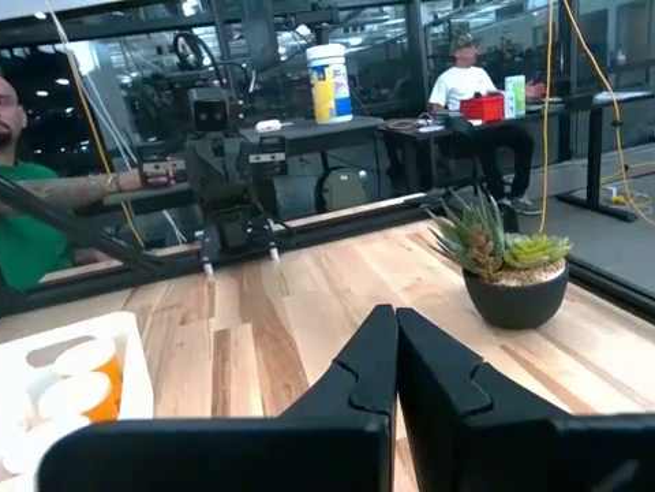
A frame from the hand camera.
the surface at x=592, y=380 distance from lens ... 1.1ft
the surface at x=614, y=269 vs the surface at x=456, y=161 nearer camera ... the surface at x=614, y=269
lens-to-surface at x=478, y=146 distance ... 9.0ft
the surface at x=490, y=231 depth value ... 1.4ft
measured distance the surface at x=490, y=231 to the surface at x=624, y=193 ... 11.3ft
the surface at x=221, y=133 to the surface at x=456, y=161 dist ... 8.7ft
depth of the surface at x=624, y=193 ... 10.3ft
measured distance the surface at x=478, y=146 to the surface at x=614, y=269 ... 3.5ft
